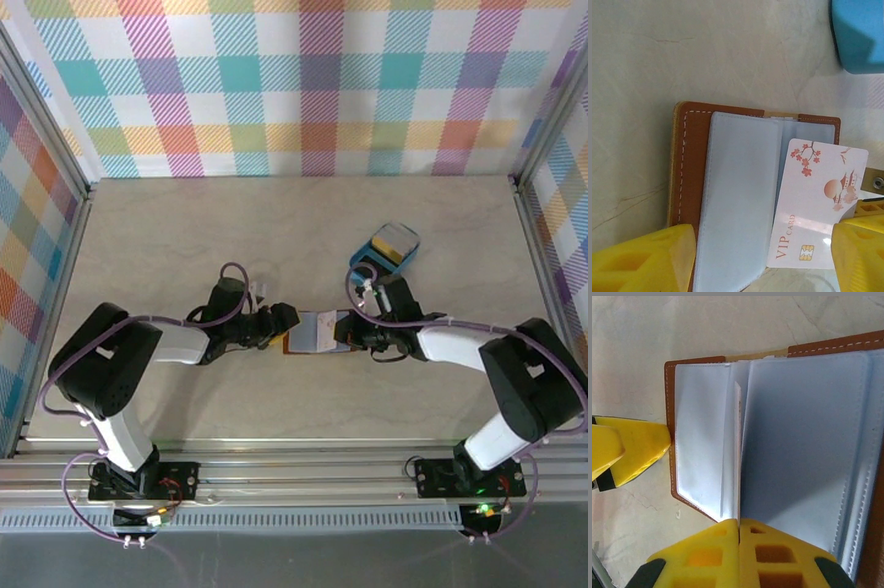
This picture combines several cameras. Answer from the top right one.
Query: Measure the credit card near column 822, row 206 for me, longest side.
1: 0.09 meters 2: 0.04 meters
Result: 1
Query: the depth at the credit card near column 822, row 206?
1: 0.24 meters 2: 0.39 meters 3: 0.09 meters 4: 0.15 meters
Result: 4
